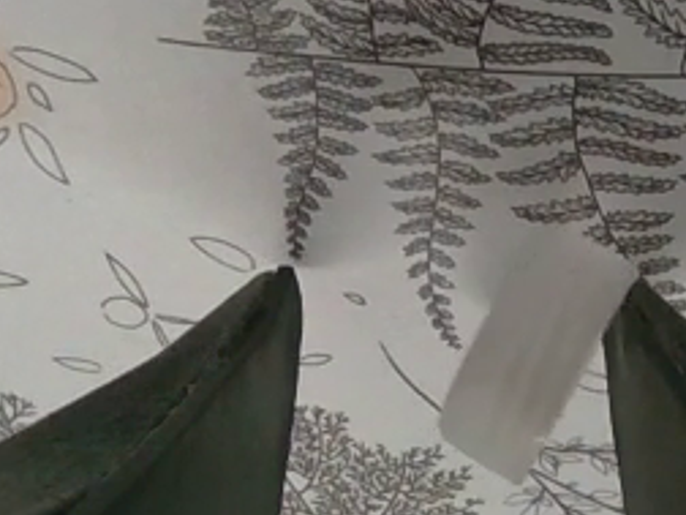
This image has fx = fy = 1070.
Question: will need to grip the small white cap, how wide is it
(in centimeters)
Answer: Roughly 1.6 cm.

